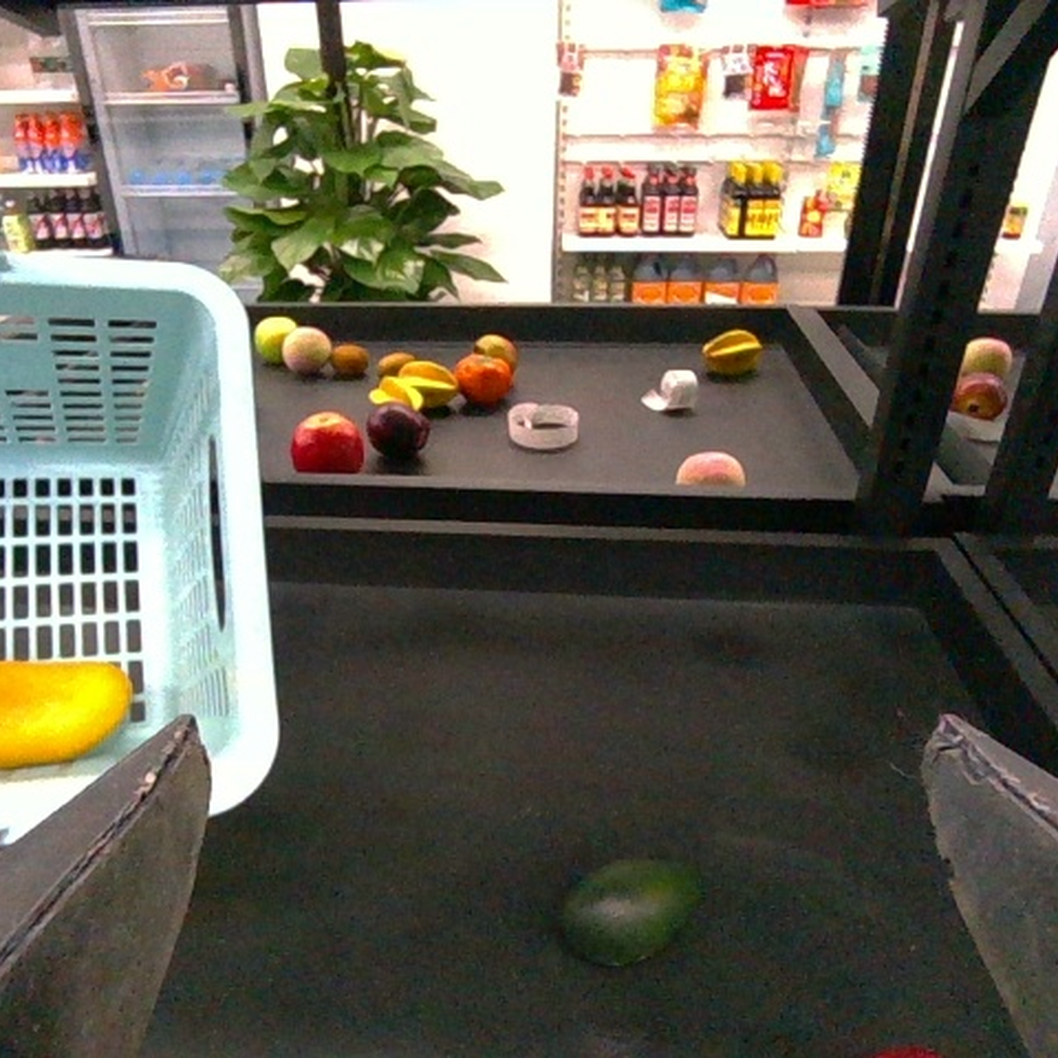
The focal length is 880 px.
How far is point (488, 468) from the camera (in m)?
1.174
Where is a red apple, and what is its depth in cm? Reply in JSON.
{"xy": [329, 446], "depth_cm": 113.7}
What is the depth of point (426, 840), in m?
0.636
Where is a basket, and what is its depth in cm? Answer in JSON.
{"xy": [40, 419], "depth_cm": 51.5}
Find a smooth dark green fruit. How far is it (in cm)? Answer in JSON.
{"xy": [629, 909], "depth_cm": 53.4}
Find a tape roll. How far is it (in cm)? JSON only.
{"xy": [545, 428], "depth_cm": 125.0}
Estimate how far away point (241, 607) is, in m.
0.384
